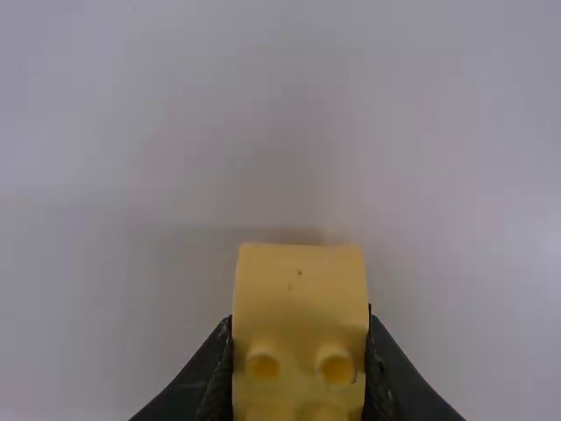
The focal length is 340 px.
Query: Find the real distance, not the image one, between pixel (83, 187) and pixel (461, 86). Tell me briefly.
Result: Looks like 122 millimetres.
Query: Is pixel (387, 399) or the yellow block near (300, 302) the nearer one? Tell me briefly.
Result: Pixel (387, 399) is closer to the camera.
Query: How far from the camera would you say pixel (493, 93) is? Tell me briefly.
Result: Roughly 106 millimetres from the viewpoint.
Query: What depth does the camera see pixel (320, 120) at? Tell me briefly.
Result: 106 millimetres from the camera.
